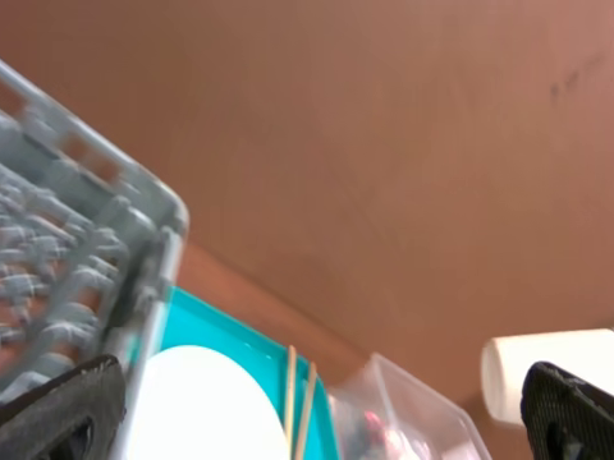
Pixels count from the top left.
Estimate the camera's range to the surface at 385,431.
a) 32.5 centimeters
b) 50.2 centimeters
b) 50.2 centimeters

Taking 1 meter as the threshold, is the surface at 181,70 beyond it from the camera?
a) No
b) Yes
a) No

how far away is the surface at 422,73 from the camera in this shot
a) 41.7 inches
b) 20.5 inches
b) 20.5 inches

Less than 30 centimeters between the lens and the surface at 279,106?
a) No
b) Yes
a) No

